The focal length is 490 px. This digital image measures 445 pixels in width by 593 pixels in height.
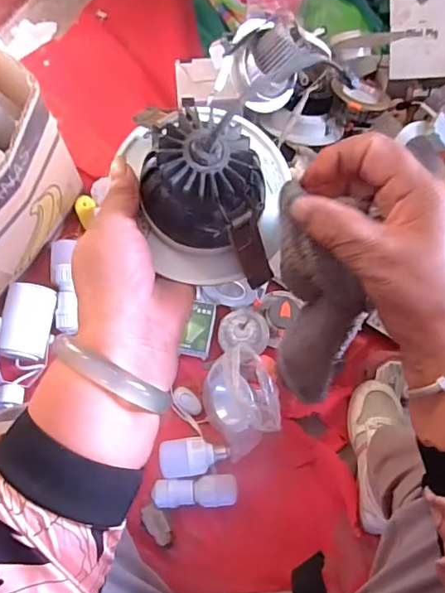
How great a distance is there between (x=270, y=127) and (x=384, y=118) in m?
0.186

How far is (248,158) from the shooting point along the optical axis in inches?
11.56

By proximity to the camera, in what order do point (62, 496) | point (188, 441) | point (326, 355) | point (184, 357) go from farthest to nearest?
point (184, 357), point (188, 441), point (326, 355), point (62, 496)

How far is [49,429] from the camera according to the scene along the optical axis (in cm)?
25.6

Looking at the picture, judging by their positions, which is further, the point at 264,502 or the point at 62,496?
the point at 264,502

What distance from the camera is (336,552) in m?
0.734

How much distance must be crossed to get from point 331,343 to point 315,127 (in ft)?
1.863

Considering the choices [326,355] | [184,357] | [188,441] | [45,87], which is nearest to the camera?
[326,355]

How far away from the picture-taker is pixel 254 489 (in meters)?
0.740

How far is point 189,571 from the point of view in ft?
2.324

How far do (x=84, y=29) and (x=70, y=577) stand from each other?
3.262ft

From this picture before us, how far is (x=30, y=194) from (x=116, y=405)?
1.639 ft

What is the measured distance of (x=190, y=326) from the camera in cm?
78.2

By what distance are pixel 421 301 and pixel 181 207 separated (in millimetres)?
143

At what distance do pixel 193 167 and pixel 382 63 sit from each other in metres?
0.687

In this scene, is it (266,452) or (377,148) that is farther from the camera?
(266,452)

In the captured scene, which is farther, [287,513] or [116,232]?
[287,513]

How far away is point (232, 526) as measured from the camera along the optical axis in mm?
719

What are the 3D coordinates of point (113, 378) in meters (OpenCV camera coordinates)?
(-0.059, 0.046, 0.263)

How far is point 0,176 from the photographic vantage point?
60.3cm

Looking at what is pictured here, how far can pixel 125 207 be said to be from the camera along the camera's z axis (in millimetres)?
302

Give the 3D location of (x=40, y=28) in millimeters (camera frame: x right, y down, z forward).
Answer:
(-326, -468, 990)

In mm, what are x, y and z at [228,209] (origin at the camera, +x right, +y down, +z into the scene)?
(4, -48, 298)
